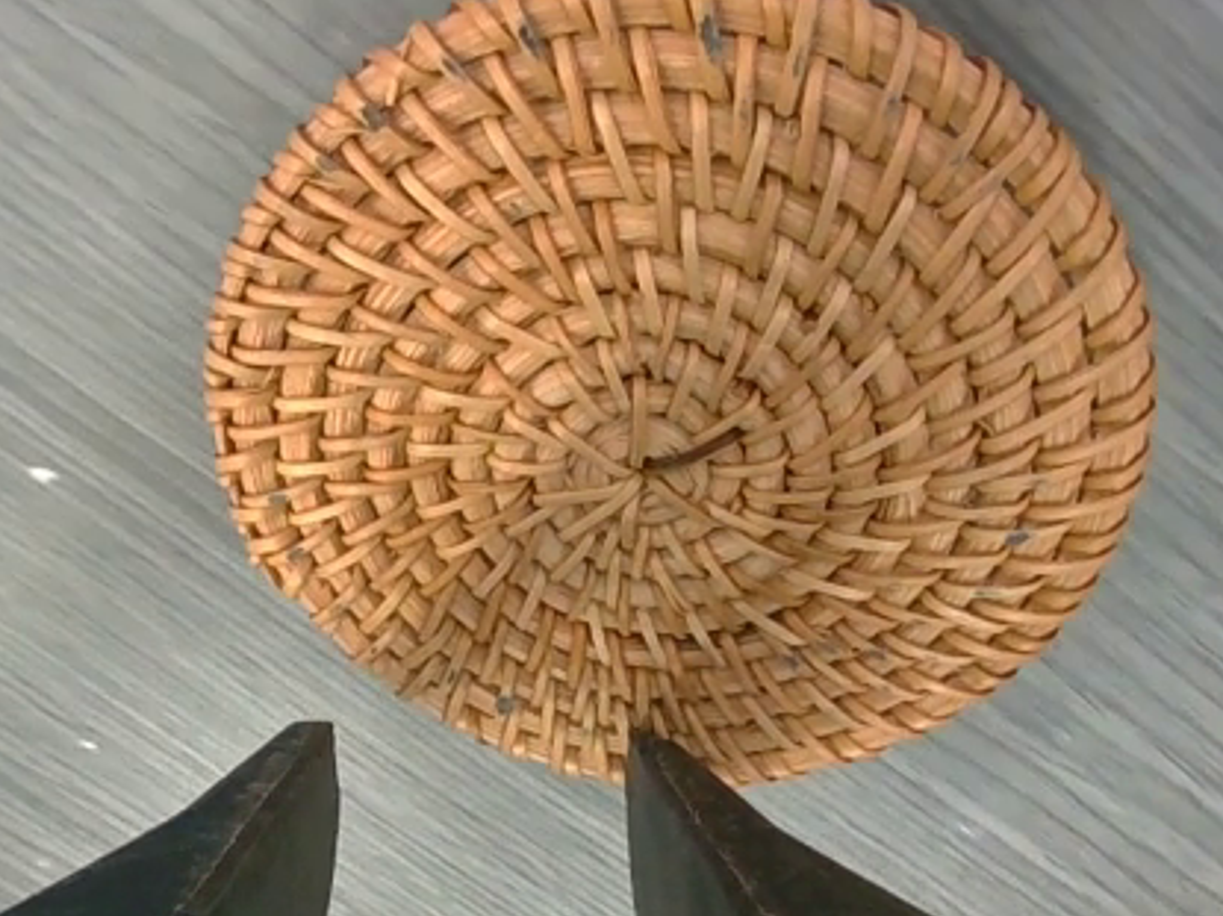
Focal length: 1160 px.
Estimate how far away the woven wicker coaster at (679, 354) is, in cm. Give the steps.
Actual size ≈ 9.3 cm
Edges: (303, 124), (1065, 617)
Size in the image = √((1065 - 303)² + (617 - 124)²) = 908 px
Depth = focal length × actual size / size in the image = 1160 × 9.3 / 908 = 11.9 cm
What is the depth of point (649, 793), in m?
0.130
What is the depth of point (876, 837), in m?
0.158
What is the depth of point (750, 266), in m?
0.111
